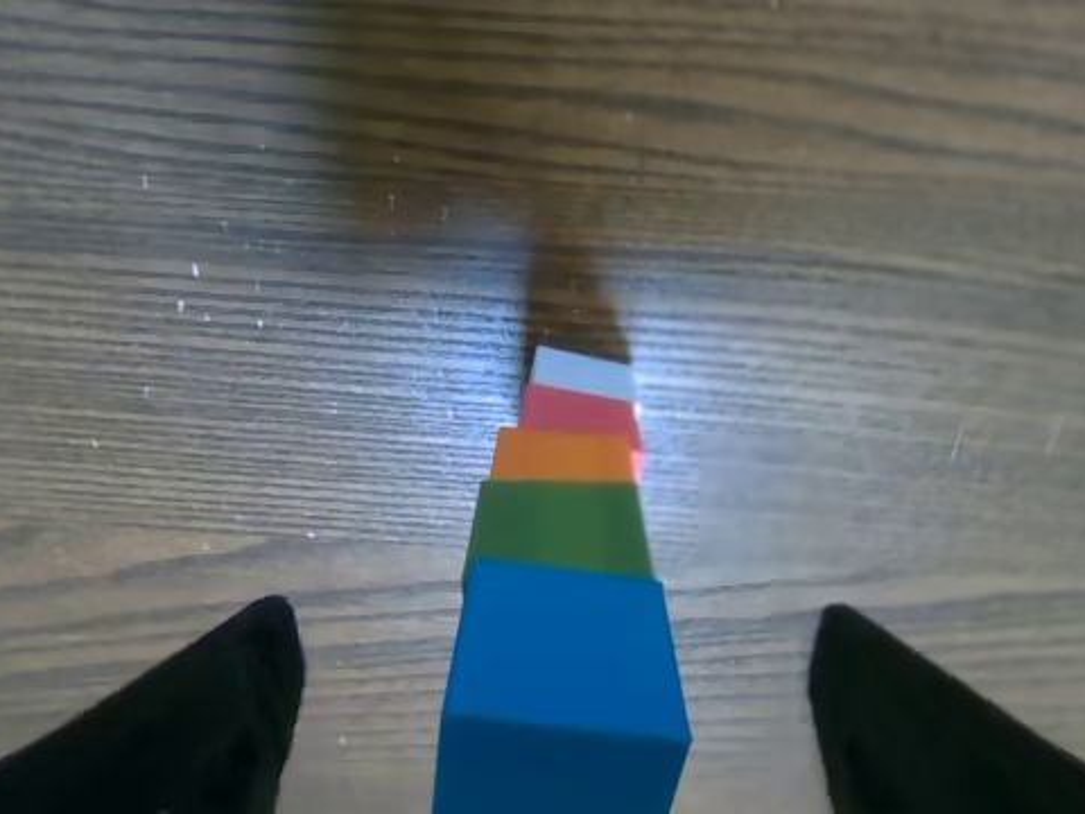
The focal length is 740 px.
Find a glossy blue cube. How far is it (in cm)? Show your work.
Location: (566, 722)
Opposite edges: (448, 684), (684, 709)
Span in pixels = √((684 - 448)² + (709 - 684)²) = 237 px
Physical span ≈ 2.5 cm
Depth = focal length × physical span / span in pixels = 740 × 2.5 / 237 = 7.8 cm
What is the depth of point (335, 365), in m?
0.197
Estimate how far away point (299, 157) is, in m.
0.177
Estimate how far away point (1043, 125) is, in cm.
17.2
